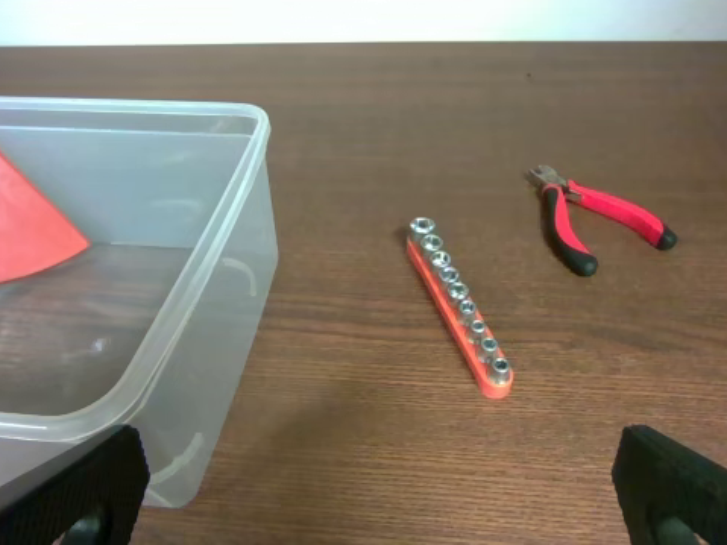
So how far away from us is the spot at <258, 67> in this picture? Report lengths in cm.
53.4 cm.

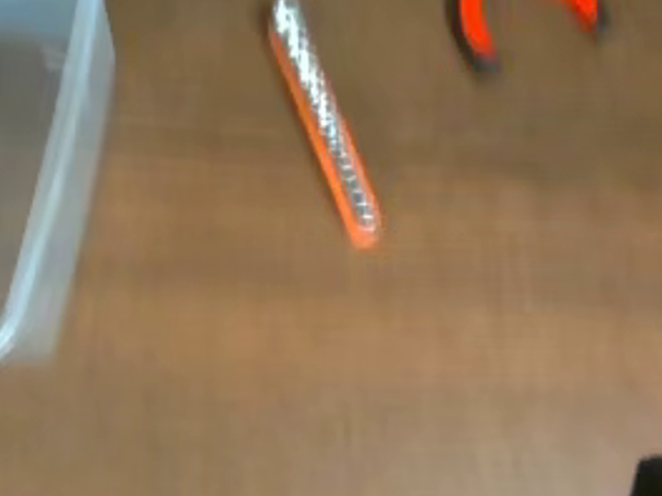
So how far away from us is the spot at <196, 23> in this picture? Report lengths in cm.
41.4 cm.

